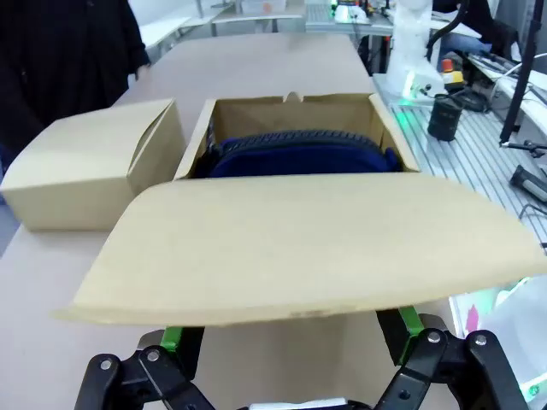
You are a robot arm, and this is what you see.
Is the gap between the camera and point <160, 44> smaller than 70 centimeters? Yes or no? no
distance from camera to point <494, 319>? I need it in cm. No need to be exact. Point <494, 319> sits about 32 centimeters away.
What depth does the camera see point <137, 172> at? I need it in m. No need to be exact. It's 0.32 meters away.
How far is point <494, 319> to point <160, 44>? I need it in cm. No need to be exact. roughly 152 centimeters
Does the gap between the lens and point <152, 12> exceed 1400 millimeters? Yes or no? yes
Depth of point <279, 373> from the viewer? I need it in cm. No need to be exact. Estimated at 24 centimeters.
